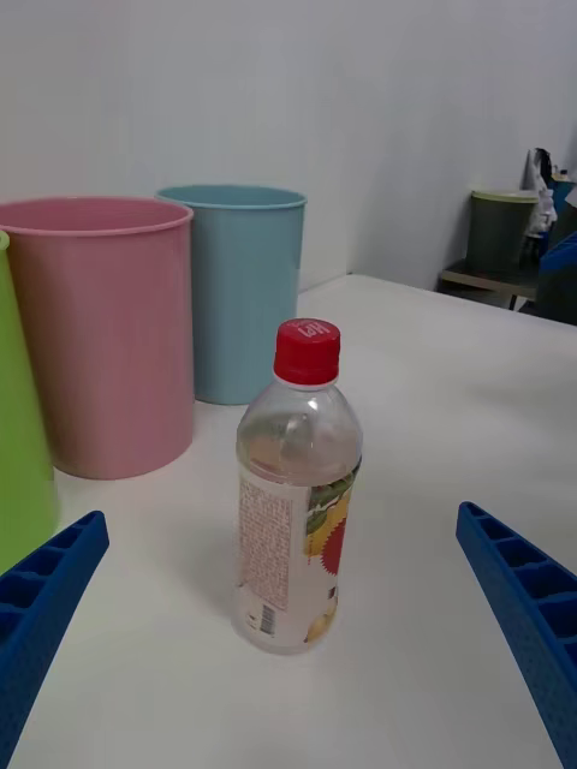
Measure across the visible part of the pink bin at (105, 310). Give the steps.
Real size ≈ 26.5 cm
Opposite edges: (96, 197), (97, 477)
Size in pixels = √((97 - 96)² + (477 - 197)²) = 280 px
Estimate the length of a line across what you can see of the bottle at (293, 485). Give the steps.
Real size ≈ 5.8 cm
Opposite edges: (241, 485), (352, 486)
Size in pixels = √((352 - 241)² + (486 - 485)²) = 111 px
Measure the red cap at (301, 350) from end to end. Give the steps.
Real size ≈ 2.9 cm
Opposite edges: (276, 349), (338, 353)
Size in pixels = √((338 - 276)² + (353 - 349)²) = 62 px
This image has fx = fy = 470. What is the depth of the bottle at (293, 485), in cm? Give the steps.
Depth = focal length · real size / size in pixels = 470 · 5.8 / 111 = 24.6 cm
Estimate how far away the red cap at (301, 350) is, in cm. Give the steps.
Depth = focal length · real size / size in pixels = 470 · 2.9 / 62 = 22.0 cm
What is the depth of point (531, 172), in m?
2.045
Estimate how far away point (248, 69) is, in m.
0.632
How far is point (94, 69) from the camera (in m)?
0.476
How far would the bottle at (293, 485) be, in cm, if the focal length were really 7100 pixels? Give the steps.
Depth = focal length · real size / size in pixels = 7100 · 5.8 / 111 = 371.0 cm
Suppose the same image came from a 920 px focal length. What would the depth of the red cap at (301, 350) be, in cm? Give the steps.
Depth = focal length · real size / size in pixels = 920 · 2.9 / 62 = 43.0 cm
